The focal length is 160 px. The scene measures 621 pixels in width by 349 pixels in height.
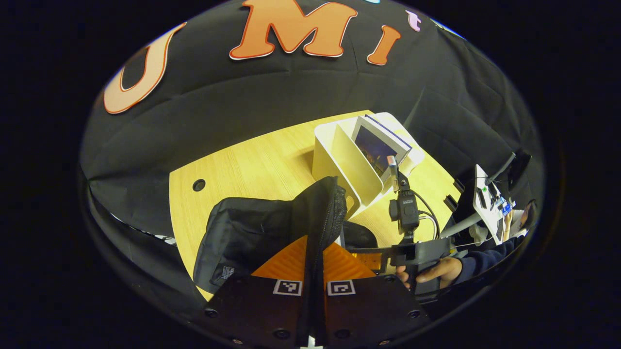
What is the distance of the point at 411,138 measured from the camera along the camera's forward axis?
0.448 m

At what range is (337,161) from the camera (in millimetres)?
497

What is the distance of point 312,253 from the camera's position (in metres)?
0.107

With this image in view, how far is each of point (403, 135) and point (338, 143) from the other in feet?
0.850

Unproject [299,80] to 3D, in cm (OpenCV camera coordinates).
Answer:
(-3.5, -38.0, 43.7)

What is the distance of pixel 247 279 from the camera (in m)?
0.066

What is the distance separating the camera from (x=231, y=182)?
1.557 feet

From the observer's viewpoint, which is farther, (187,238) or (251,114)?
(251,114)

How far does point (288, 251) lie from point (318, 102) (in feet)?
2.129

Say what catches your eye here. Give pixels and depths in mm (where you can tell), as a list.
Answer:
- book (376, 148): 367 mm
- black schoolbag (252, 237)
- wooden table (242, 165): 521 mm
- white bookshelf (349, 160): 441 mm

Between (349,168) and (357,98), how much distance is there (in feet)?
1.601

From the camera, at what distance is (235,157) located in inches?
21.31

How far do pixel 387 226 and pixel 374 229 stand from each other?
4.8 centimetres

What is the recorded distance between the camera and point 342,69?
454 mm

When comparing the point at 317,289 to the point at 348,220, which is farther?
the point at 348,220

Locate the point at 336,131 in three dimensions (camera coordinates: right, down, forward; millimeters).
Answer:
(79, -153, 429)

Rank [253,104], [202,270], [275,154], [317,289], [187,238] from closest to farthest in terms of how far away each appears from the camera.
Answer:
[317,289]
[202,270]
[187,238]
[253,104]
[275,154]

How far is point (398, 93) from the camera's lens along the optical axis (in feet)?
2.447
